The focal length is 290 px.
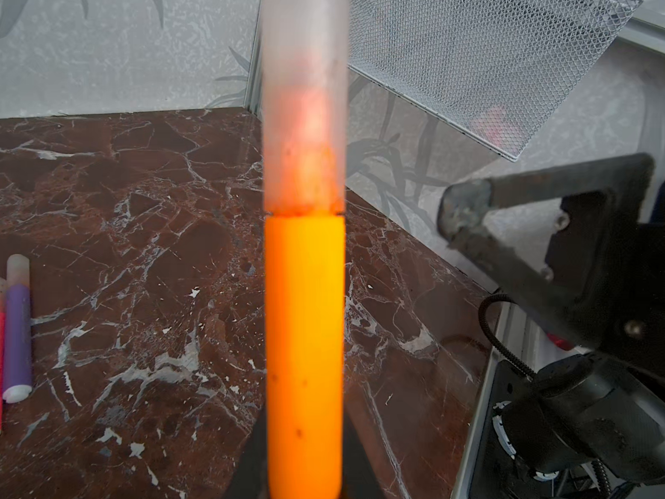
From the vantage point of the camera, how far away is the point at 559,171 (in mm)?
103

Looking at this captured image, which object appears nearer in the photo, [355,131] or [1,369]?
[1,369]

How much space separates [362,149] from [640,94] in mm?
425

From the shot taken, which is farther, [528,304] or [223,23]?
[223,23]

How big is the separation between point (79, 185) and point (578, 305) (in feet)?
1.615

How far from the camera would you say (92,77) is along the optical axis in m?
0.464

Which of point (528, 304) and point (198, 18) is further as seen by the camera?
point (198, 18)

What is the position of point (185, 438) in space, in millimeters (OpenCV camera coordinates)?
(-119, 142, 223)

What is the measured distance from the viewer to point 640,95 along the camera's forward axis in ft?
1.433

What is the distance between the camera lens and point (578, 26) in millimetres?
413

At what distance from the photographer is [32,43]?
38.5cm

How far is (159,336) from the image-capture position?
0.266m

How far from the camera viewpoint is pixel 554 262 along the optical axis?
0.124 m

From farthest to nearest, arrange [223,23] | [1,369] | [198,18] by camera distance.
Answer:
1. [223,23]
2. [198,18]
3. [1,369]

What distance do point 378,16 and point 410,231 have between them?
1.302 ft

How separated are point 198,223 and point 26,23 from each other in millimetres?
370

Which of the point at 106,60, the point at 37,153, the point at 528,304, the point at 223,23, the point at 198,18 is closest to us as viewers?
the point at 528,304

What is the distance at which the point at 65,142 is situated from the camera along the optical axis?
1.277ft

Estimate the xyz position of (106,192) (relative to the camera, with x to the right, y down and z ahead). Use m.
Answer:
(-0.304, -0.071, 0.358)

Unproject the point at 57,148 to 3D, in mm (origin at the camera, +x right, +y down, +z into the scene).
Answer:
(-394, -135, 375)

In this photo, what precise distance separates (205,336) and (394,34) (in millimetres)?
571

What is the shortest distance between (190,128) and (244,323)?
426mm

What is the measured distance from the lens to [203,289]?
0.319m
